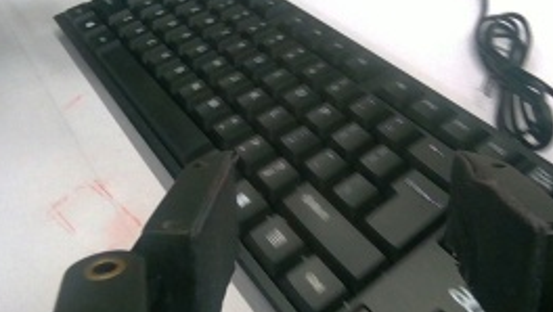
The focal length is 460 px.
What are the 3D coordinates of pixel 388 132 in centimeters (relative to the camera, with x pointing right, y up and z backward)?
(5.0, 1.0, -20.2)

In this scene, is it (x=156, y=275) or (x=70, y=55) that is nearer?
(x=156, y=275)

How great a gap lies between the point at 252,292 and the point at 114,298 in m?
0.122

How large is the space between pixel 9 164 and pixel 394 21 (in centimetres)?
24.7

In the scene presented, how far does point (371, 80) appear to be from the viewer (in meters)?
0.233

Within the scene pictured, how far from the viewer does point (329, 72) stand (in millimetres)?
237

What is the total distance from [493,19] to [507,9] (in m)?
0.033

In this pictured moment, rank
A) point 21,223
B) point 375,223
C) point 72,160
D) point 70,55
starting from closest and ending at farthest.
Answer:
point 375,223, point 21,223, point 72,160, point 70,55

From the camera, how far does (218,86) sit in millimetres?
241

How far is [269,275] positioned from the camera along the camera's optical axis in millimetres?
168

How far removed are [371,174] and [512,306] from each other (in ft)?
0.372

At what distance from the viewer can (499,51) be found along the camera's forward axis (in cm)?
26.9

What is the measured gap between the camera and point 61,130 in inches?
10.23

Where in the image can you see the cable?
(507,68)

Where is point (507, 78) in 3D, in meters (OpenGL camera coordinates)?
(0.125, 0.042, -0.238)

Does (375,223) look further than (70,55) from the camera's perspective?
No

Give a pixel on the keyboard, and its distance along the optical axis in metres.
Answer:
[279, 120], 0.216 metres

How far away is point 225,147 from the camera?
0.213 m

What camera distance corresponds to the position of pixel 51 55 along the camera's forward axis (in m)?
0.315
